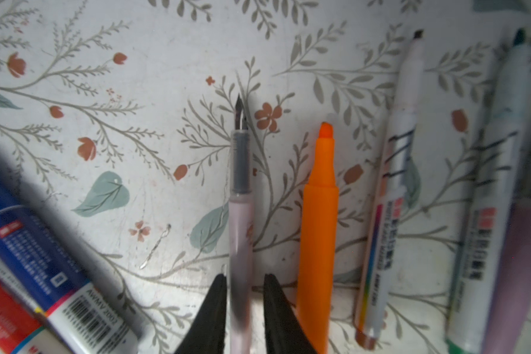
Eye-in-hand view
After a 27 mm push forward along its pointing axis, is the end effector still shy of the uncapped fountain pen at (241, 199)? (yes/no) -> No.
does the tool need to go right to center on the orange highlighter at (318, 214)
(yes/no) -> Yes.
